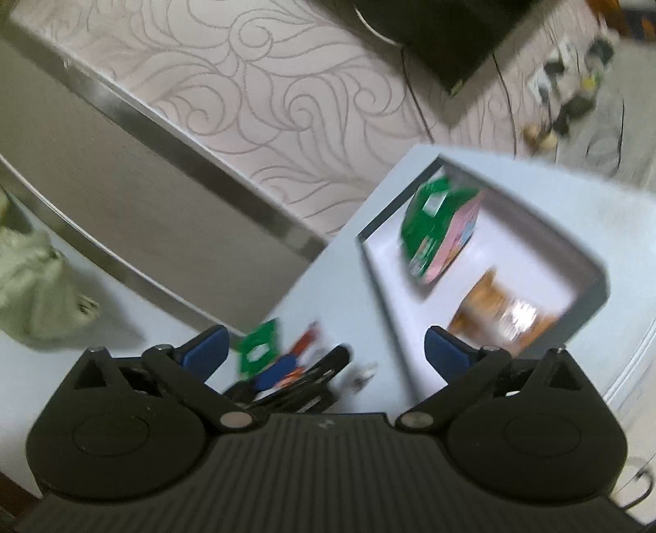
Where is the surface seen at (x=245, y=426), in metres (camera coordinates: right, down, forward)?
(-0.017, 0.034, 0.054)

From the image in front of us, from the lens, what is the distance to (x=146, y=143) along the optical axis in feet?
1.73

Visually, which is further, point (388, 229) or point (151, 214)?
point (151, 214)

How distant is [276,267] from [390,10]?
2.055ft

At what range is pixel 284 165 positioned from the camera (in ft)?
2.15

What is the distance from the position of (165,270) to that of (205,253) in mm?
114

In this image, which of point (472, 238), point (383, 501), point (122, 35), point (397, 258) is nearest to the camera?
point (383, 501)

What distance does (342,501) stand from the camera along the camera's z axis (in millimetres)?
35

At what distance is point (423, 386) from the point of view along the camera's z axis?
25.0cm

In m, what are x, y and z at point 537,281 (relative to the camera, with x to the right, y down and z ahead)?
(0.177, 0.021, 0.212)

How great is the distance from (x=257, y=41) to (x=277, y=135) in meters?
0.23

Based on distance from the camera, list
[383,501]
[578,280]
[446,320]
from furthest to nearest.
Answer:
[446,320] > [578,280] > [383,501]

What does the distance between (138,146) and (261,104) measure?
280 mm

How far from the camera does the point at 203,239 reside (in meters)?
0.64

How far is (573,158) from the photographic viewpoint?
1.974 ft

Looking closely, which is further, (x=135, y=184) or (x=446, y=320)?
(x=135, y=184)

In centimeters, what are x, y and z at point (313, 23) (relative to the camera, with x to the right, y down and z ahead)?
(-3.0, -51.1, 52.6)

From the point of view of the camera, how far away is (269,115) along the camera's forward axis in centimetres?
60.3

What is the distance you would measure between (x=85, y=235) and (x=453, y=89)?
920mm

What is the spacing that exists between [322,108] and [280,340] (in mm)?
490

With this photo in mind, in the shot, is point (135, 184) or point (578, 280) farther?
point (135, 184)

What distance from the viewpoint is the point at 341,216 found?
0.73 meters

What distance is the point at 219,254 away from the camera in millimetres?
659
